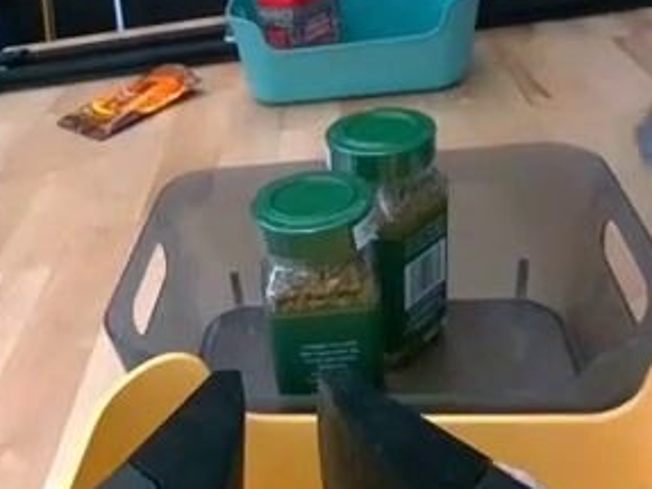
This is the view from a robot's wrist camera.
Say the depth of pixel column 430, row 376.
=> Approximately 13.8 inches.
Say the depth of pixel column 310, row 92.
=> Approximately 25.1 inches.
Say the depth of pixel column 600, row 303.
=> Approximately 13.3 inches.
